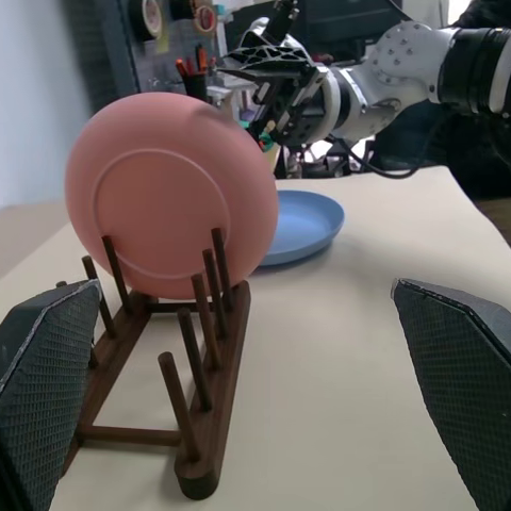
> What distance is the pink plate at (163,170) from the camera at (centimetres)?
31.9 cm
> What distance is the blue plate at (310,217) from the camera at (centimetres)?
53.8 cm
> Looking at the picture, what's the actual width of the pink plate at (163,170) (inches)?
6.8 in
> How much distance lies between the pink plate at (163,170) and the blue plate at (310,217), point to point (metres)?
0.274 m
